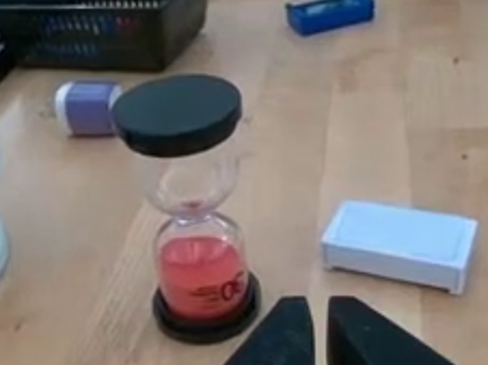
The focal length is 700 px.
### A box must be placed so both the red-sand hourglass and the white block seen at <400, 242> are to its right in the image. Which one should it sit just beside, the white block seen at <400, 242> or the red-sand hourglass?
Options: the red-sand hourglass | the white block
the red-sand hourglass

### Using only one horizontal arrow key, which one, right or left, walks a crosshair from the white block seen at <400, 242> onto the red-sand hourglass?
Options: right | left
left

